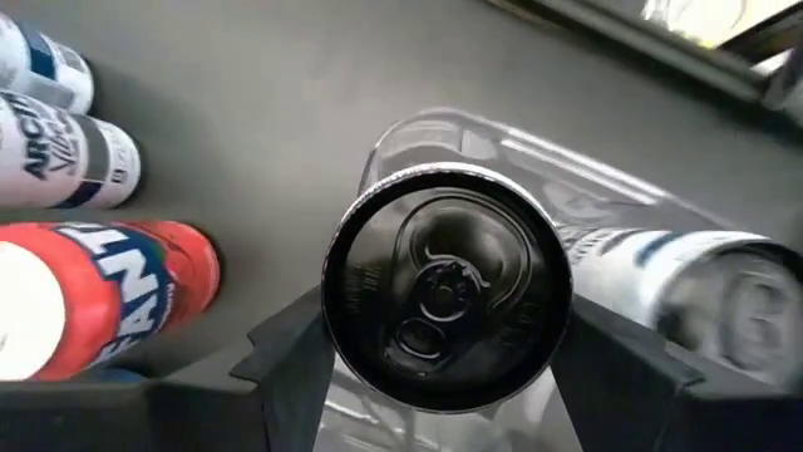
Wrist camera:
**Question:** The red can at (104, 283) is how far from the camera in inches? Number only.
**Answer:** 6.4

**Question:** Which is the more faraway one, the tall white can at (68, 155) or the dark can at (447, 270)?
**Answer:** tall white can

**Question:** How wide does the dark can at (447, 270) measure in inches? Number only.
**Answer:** 2.2

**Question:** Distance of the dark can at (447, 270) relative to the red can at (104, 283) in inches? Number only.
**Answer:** 5.8

